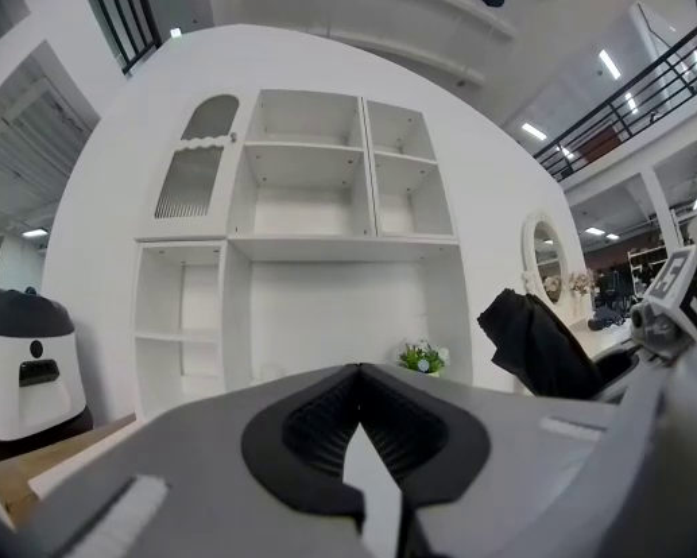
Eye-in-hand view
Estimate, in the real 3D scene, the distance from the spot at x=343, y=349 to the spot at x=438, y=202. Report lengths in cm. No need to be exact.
About 64 centimetres.
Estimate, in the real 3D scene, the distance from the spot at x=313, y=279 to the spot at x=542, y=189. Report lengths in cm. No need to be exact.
About 204 centimetres.
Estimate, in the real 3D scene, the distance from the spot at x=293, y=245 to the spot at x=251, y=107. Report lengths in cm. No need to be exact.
About 53 centimetres.
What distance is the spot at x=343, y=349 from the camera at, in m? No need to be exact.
Estimated at 0.72 metres.
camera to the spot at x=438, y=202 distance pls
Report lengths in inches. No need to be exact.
Around 26 inches.
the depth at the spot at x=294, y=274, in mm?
Its depth is about 735 millimetres.
